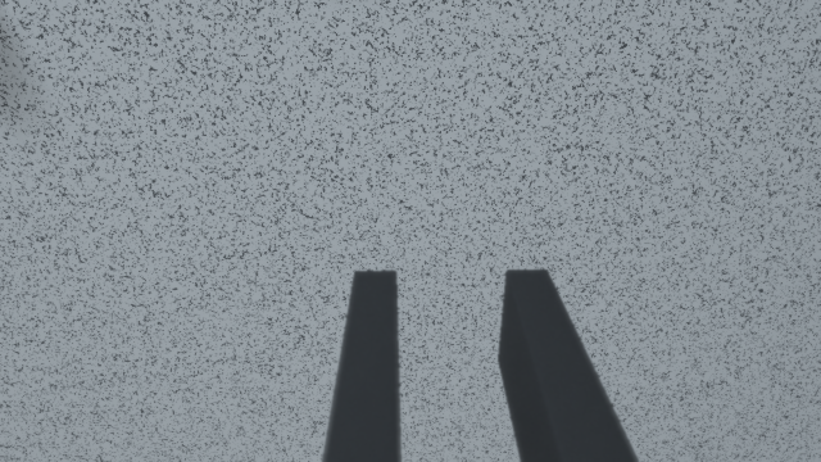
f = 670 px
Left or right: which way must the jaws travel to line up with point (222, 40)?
Left
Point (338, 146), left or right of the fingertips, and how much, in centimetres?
3.5 centimetres to the left
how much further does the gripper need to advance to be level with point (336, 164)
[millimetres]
211 millimetres
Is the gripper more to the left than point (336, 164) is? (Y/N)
N
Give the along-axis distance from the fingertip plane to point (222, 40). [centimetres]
21.0 centimetres
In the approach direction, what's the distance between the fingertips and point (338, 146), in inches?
8.3 inches
